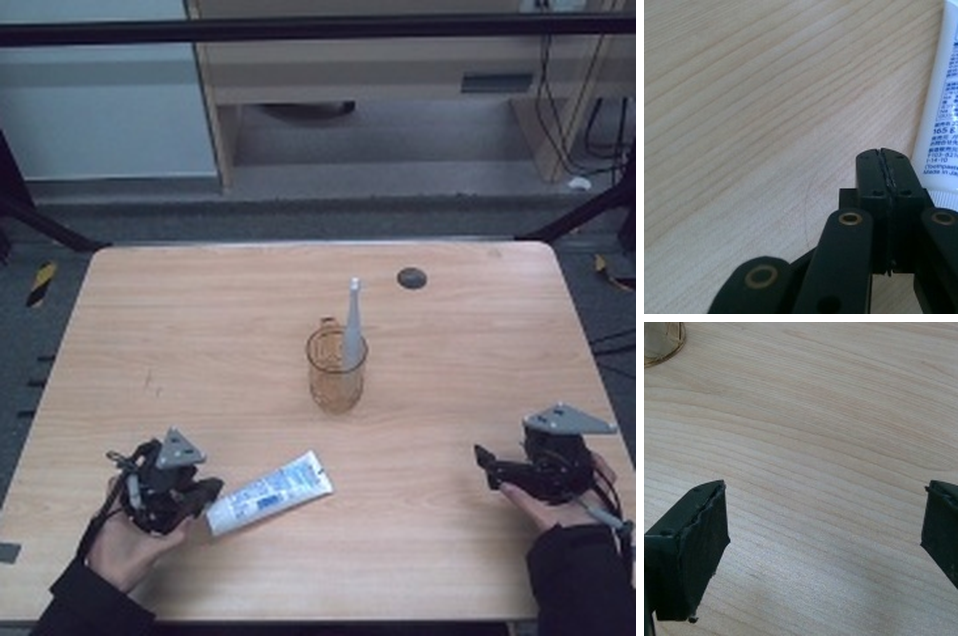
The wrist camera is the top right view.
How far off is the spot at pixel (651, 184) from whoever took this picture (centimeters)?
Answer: Measured from the camera, the spot at pixel (651, 184) is 14.4cm away.
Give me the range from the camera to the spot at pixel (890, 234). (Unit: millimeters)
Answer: The distance from the camera to the spot at pixel (890, 234) is 75mm.
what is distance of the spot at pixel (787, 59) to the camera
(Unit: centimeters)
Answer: The spot at pixel (787, 59) lies at roughly 16.0cm from the camera.
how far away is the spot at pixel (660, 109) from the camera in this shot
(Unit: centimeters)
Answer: The camera sees the spot at pixel (660, 109) at a depth of 15.8cm.
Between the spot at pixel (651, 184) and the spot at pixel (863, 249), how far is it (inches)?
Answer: As the crow flies, the spot at pixel (863, 249) to the spot at pixel (651, 184) is 4.6in.
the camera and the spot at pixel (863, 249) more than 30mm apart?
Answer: Yes.
